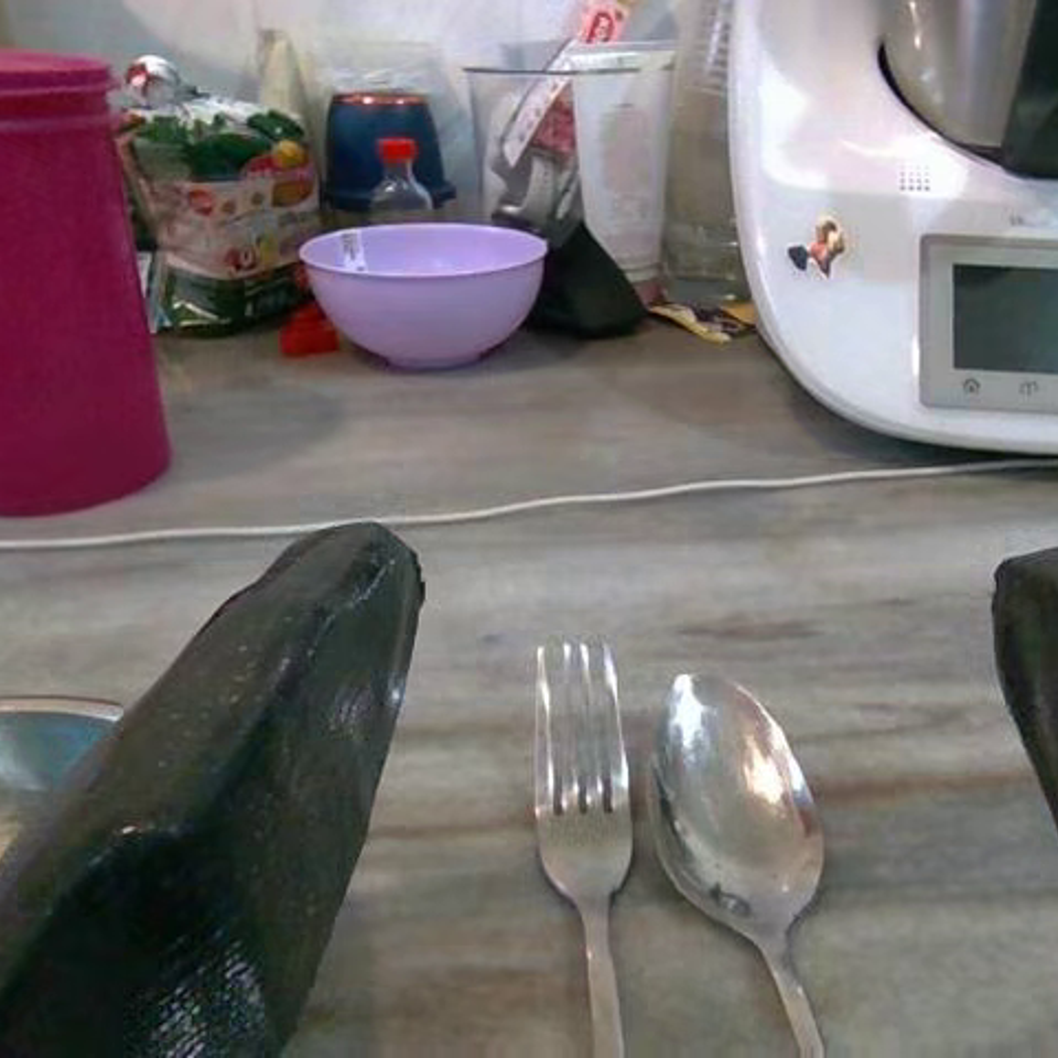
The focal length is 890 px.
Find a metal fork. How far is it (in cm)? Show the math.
Location: (585, 805)
Edge pixels: (538, 851), (632, 844)
Apparent size = sqrt((632 - 538)^2 + (851 - 844)^2) = 94 px
Physical size ≈ 2.2 cm
Depth = focal length * physical size / apparent size = 890 * 2.2 / 94 = 20.8 cm
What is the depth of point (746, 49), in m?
0.439
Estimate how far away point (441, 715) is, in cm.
25.2
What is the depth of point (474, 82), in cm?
59.5
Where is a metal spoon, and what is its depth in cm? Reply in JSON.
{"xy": [739, 823], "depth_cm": 20.5}
